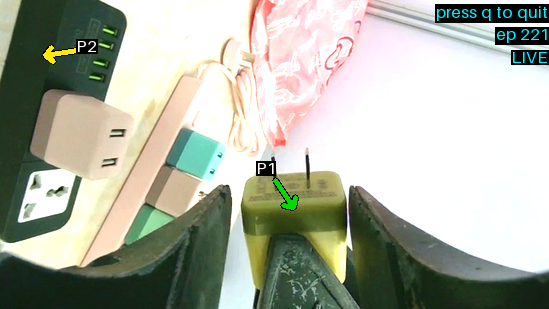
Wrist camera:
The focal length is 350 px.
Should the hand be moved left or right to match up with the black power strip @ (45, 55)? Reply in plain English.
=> The answer is left.
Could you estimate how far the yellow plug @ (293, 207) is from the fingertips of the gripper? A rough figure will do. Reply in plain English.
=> I estimate 0.02 m.
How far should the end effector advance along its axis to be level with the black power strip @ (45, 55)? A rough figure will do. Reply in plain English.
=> Approximately 0.08 m.
